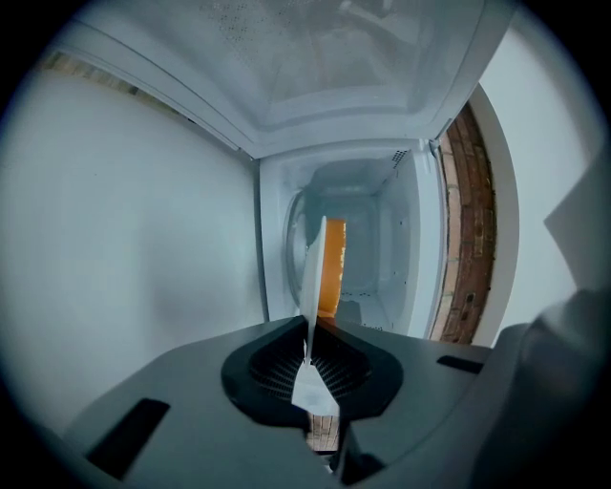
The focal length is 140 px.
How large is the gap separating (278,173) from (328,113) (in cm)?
10.6

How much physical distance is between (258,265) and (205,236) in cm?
9.5

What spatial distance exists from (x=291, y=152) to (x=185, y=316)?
215mm

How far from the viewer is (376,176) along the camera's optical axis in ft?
0.818

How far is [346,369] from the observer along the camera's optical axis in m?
0.062

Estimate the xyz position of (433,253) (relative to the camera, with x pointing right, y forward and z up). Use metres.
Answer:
(0.153, 0.139, -0.010)

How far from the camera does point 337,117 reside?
10.6cm

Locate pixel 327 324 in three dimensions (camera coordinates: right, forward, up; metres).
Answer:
(0.015, 0.087, -0.052)

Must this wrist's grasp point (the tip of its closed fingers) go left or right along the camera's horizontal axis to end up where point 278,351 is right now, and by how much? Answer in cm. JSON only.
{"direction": "left", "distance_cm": 2.4}

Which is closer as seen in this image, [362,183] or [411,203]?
[411,203]

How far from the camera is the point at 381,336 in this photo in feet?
0.215

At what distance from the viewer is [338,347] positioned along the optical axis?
70 mm

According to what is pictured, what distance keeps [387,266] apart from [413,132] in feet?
0.996

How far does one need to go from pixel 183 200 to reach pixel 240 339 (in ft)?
0.418

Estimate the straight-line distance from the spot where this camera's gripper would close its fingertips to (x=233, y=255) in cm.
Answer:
11.9

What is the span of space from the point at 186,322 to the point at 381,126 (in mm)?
263

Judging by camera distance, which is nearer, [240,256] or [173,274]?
[173,274]

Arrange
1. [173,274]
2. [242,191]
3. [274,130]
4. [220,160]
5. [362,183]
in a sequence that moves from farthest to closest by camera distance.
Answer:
[362,183] → [242,191] → [220,160] → [274,130] → [173,274]

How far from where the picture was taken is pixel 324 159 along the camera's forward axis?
0.175m

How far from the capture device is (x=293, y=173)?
204 mm

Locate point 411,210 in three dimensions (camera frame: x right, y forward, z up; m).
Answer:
(0.138, 0.161, 0.045)

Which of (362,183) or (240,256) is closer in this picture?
(240,256)

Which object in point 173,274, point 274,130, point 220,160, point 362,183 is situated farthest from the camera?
point 362,183

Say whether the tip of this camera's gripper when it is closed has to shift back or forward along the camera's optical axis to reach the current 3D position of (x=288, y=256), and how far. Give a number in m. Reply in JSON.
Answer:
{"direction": "forward", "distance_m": 0.100}

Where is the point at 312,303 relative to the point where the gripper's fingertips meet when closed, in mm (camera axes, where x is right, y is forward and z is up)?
(-3, -15, 14)

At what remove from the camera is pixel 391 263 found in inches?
12.33

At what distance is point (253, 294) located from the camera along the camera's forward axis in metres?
0.193
